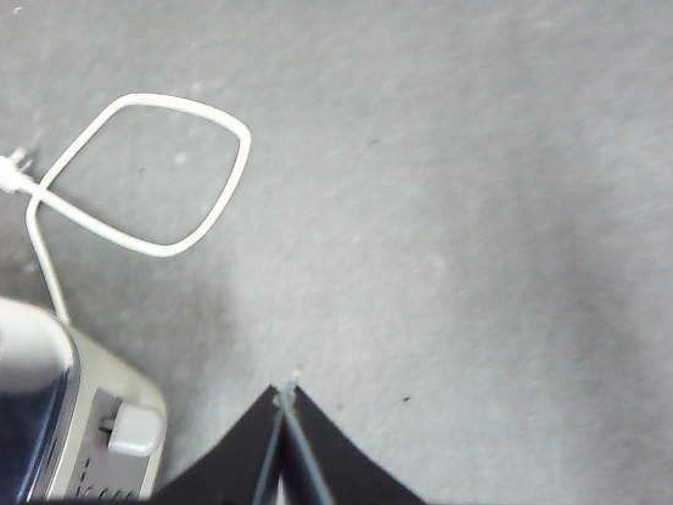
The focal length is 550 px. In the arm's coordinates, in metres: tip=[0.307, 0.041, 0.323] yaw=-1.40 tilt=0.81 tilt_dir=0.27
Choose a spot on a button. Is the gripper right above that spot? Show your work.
Button: pixel (139, 425)
Spot straight below the gripper: (334, 498)
Gap right in the image ≈ -0.103 m
Gap up in the image ≈ 0.029 m
Image right, in the arm's axes = (cos(yaw), sin(yaw)) = (cos(-1.40), sin(-1.40)) = (0.170, -0.985)
Image up, in the arm's axes = (-sin(yaw), cos(yaw)) = (0.985, 0.170)
Move = gap right · image right + gap up · image up = -0.103 · (0.170, -0.985) + 0.029 · (0.985, 0.170) = (0.011, 0.106) m
Target = tip + move = (0.307, 0.041) + (0.011, 0.106) = (0.318, 0.147) m
Distance to move = √(0.011² + 0.106²) = 0.107 m
Lined up (within 0.02 m)? 0.107 ≥ 0.02, so no
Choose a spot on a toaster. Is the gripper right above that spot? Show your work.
Toaster: pixel (17, 410)
Spot straight below the gripper: (334, 498)
Gap right in the image ≈ -0.149 m
Gap up in the image ≈ 0.028 m
Image right, in the arm's axes = (cos(yaw), sin(yaw)) = (cos(-1.40), sin(-1.40)) = (0.170, -0.985)
Image up, in the arm's axes = (-sin(yaw), cos(yaw)) = (0.985, 0.170)
Move = gap right · image right + gap up · image up = -0.149 · (0.170, -0.985) + 0.028 · (0.985, 0.170) = (0.002, 0.152) m
Target = tip + move = (0.307, 0.041) + (0.002, 0.152) = (0.309, 0.193) m
Distance to move = √(0.002² + 0.152²) = 0.152 m
Lined up (within 0.02 m)? 0.152 ≥ 0.02, so no
